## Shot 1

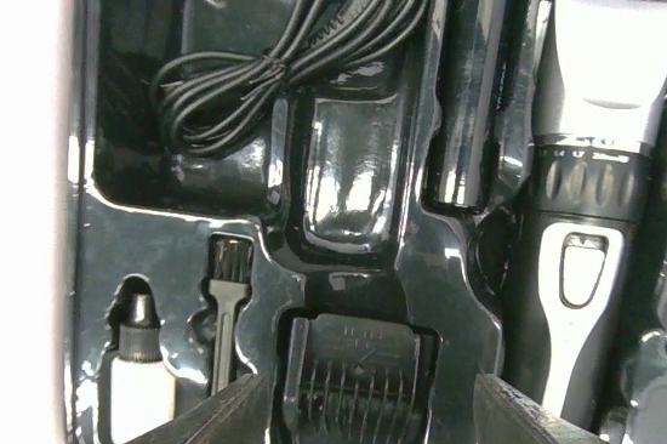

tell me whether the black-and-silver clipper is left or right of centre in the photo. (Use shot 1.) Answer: right
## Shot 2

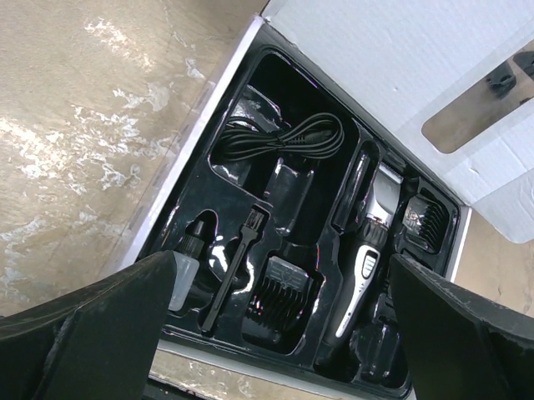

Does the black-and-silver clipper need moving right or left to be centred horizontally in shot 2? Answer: left
